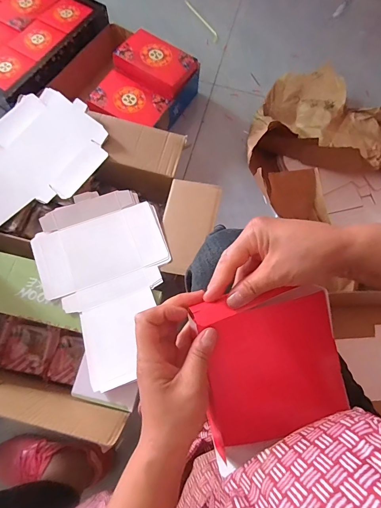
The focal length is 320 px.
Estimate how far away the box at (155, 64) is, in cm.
88.8
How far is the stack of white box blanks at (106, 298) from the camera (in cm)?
58.8
